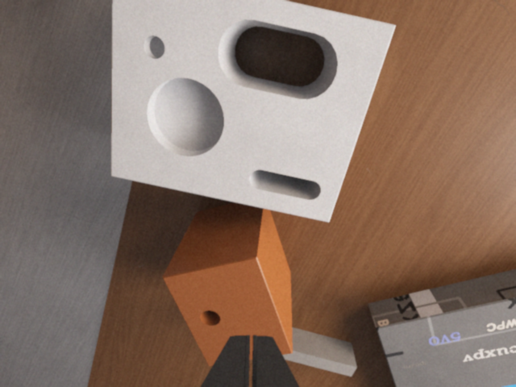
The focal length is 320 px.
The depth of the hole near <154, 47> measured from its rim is 6 mm.
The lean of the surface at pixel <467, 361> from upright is 90°.
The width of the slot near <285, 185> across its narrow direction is 10 mm.
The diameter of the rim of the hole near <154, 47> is 9 mm.
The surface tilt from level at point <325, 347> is 90°.
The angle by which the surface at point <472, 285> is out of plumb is 0°.
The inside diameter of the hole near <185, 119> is 34 mm.
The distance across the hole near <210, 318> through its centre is 10 mm.
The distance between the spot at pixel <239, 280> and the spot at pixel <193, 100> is 86 mm.
